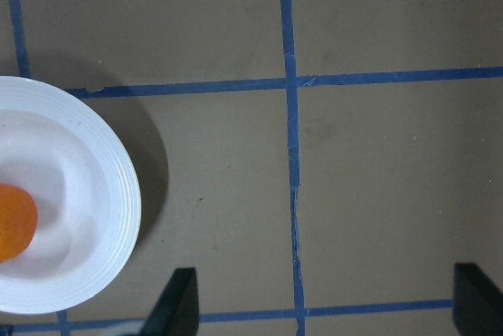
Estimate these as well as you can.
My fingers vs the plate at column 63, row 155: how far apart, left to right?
22.7 centimetres left, approximately.
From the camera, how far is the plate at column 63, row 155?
It's roughly 39.6 centimetres from the lens.
